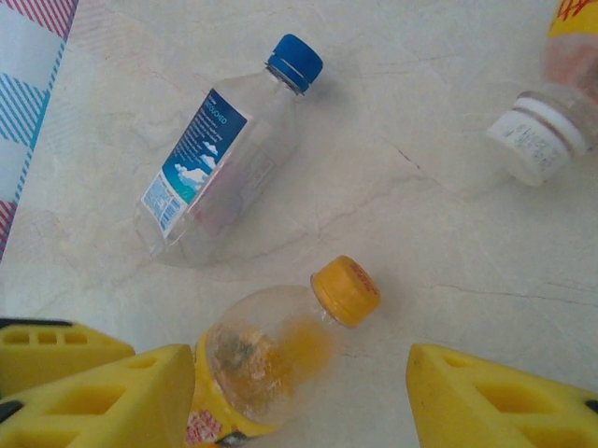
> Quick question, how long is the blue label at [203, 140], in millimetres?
Somewhere around 85 mm.
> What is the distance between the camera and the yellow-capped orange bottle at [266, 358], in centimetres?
It's 17.1 cm away.
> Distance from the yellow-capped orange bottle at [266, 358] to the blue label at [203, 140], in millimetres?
Around 128 mm, point to point.
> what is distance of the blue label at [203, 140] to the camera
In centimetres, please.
The depth is 21.7 cm.
